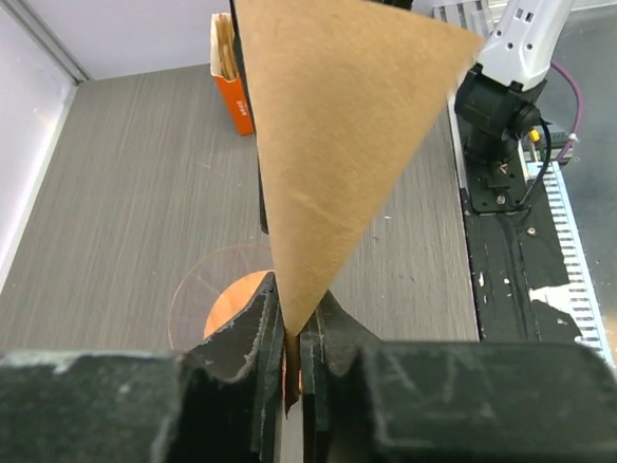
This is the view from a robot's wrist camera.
Input: How far back from the lens is the spot at x=141, y=260 (mm)? A rough figure will do. Answer in JSON.
Output: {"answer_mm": 618}
Input: am i right that the spot at x=605, y=276 is further from camera than the spot at x=181, y=94
Answer in JSON.
Output: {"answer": false}
Input: Tell me the distance between the spot at x=82, y=345 and the spot at x=141, y=260. (in mm) A rough figure will do. Answer in JSON.
Output: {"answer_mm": 140}
Input: Which is farther from the spot the photo was taken from, the spot at x=59, y=213 or the spot at x=82, y=345? Answer in JSON.
Output: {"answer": "spot at x=59, y=213"}
Input: How far from the camera would you say the spot at x=164, y=304 is (mm)? A rough figure will do. Answer in JSON.
Output: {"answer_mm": 577}
